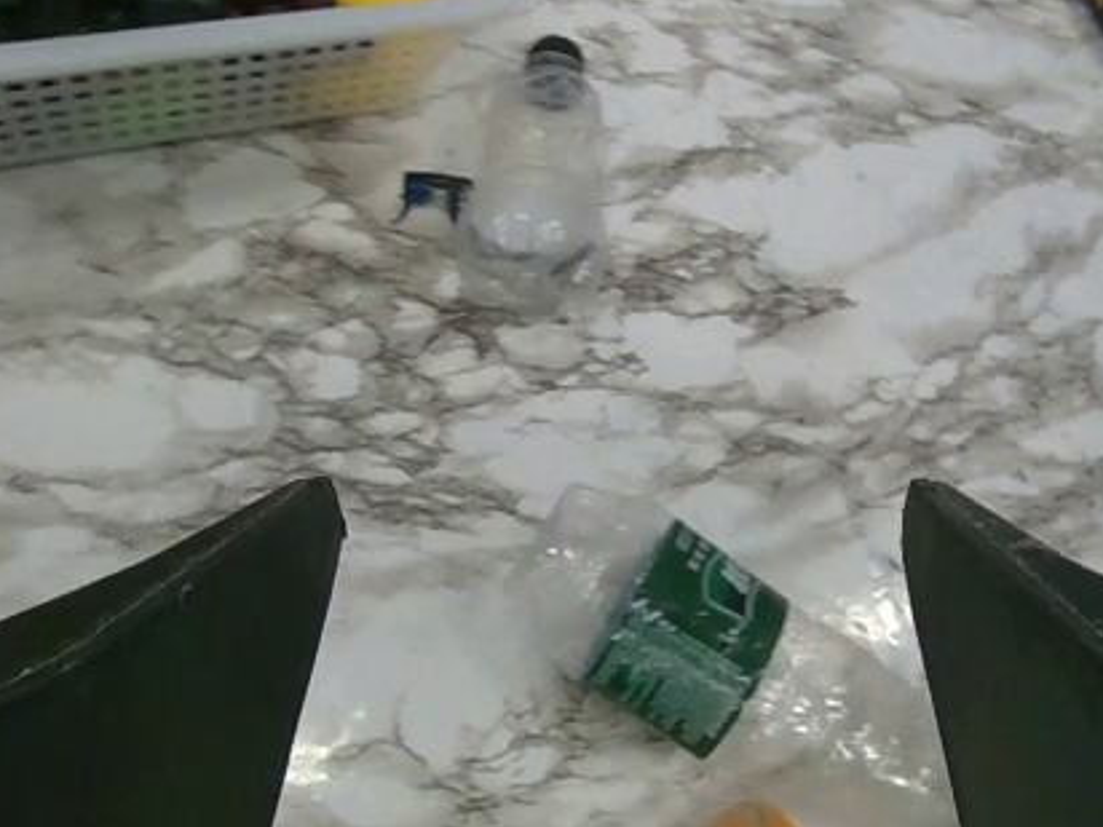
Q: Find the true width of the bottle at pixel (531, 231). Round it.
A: 5 cm.
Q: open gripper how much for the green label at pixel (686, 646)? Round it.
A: 6 cm.
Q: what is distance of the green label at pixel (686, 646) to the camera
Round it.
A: 37 cm.
